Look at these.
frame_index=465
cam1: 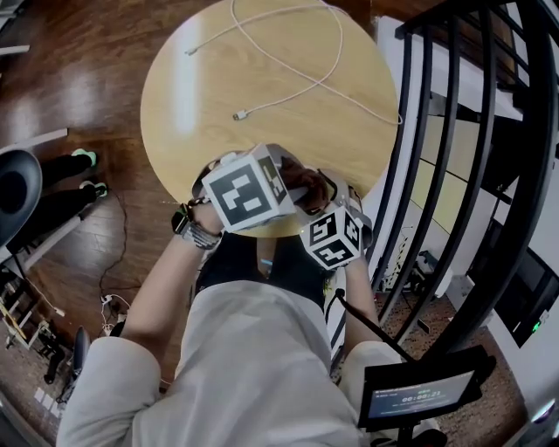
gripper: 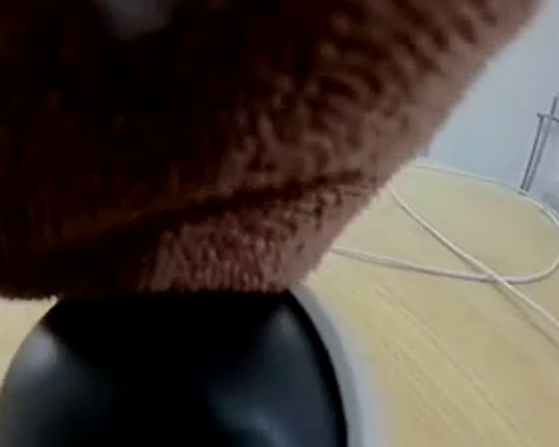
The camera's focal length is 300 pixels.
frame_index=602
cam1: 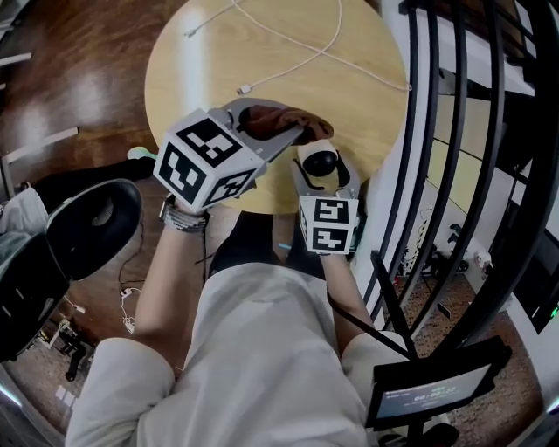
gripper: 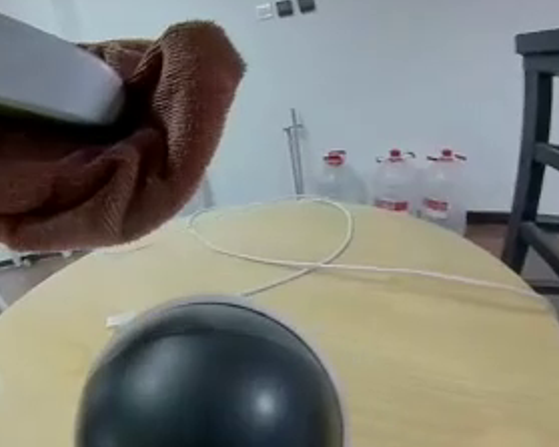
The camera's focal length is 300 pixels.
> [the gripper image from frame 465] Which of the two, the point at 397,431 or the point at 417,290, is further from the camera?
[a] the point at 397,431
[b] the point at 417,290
[b]
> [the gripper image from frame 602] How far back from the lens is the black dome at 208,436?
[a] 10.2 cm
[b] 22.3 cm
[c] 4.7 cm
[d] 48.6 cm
[c]
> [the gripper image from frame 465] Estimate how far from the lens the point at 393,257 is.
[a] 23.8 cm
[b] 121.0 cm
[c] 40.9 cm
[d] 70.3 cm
[a]
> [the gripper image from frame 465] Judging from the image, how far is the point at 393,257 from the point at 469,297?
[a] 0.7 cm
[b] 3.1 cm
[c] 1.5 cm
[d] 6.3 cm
[d]
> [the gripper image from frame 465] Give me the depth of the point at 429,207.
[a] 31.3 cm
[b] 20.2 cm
[a]
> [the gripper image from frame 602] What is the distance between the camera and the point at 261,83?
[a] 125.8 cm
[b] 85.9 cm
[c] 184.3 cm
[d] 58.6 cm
[c]
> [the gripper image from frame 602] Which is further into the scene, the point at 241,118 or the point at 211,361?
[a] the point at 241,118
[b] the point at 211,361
[a]
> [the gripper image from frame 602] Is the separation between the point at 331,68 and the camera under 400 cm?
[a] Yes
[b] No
[a]
